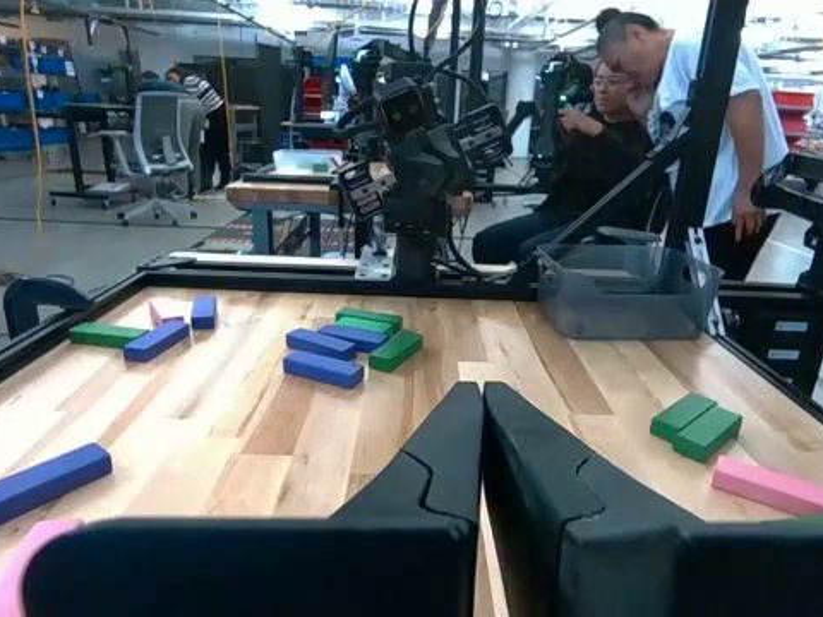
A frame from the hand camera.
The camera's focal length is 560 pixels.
Operator: If you nudge a selection box from the purple block at (x=28, y=489) to the pink block at (x=748, y=480) on this image using arrow keys, do you press right or left?
Robot: right
Operator: Is pulling the purple block at (x=28, y=489) to the right in the photo a way to move it away from the pink block at (x=748, y=480)?
Robot: no
